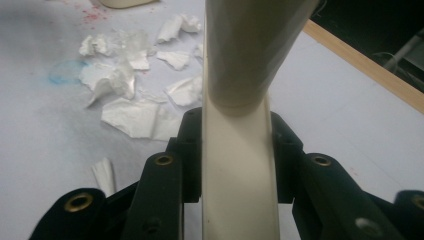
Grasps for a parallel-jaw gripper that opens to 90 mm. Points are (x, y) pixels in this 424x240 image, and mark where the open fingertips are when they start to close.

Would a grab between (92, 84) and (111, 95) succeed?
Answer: Yes

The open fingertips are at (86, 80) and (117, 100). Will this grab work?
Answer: Yes

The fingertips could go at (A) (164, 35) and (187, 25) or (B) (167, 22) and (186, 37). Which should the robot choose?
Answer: B

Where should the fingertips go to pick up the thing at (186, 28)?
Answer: [[160, 20], [186, 44]]

